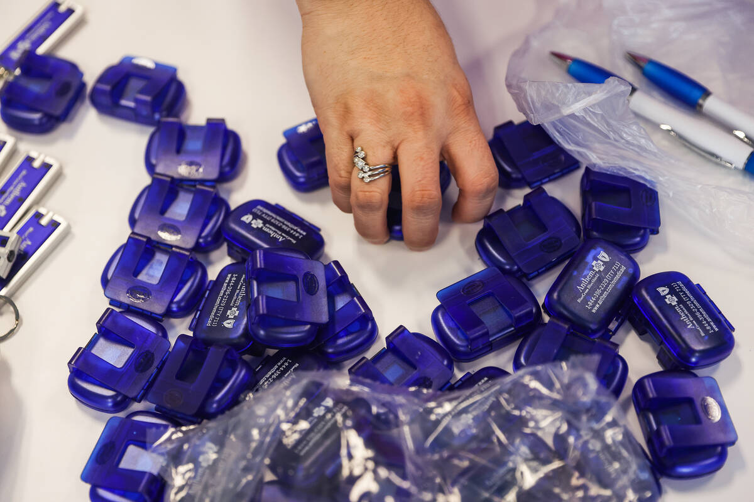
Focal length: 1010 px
What's the real length of the pen clip at (698, 148), longest dimension in cm? Answer in JSON. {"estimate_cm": 4.1}
How big is the blue translucent plastic at (570, 346) along its longest side in cm? Answer in JSON. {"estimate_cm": 4.8}
Ignore everything else; how wide is the blue pen barrel at (675, 83) in cm? Answer in JSON. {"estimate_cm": 1.1}
What's the depth to the blue pen barrel at (675, 83) in cm? Answer in JSON. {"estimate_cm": 49.2}
